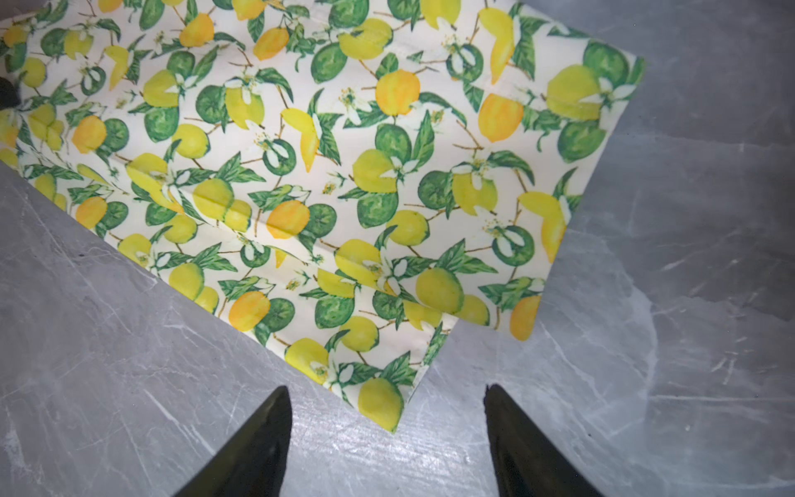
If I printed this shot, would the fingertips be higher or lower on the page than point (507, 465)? Higher
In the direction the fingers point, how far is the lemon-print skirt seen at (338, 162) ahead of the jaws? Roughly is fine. 4 inches
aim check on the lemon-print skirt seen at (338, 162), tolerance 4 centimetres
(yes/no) No
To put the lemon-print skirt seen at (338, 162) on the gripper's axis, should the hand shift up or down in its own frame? Up
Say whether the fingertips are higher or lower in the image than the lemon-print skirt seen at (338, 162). Lower
